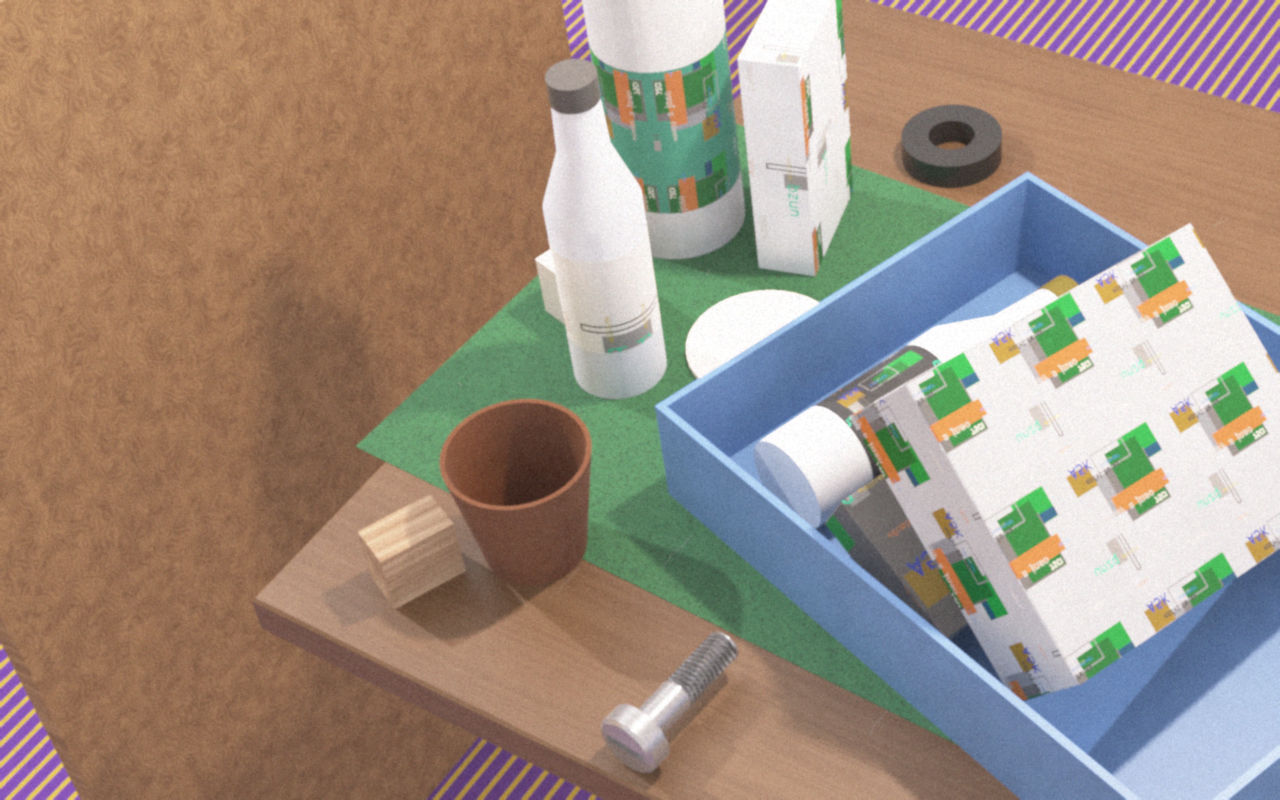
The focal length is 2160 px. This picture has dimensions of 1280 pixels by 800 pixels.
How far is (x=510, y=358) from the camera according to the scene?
141.0cm

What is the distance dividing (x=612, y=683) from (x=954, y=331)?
295 millimetres

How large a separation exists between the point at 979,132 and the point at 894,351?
0.209 meters

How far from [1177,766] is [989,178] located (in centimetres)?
49.8

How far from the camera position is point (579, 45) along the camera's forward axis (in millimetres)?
3013

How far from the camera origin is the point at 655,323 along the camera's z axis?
135.1 centimetres

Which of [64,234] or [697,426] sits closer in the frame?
[697,426]

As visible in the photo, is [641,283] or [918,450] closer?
[918,450]

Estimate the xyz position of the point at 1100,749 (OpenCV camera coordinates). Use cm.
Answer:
(24.2, 18.4, 113.7)

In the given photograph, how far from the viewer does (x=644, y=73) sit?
135.4cm

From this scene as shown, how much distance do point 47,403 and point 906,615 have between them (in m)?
0.677

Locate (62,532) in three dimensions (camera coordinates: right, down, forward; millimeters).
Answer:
(-416, 96, 1560)

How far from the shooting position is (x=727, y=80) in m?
1.395

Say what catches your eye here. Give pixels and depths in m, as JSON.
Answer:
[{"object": "box", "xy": [796, 131], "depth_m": 1.349}, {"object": "block", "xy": [412, 551], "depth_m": 1.249}]

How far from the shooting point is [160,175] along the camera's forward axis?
4.996ft

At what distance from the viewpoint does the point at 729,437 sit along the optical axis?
130.9 centimetres

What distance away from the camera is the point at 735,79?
9.563 feet

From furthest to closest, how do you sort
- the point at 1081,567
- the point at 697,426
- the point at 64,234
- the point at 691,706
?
1. the point at 64,234
2. the point at 697,426
3. the point at 691,706
4. the point at 1081,567
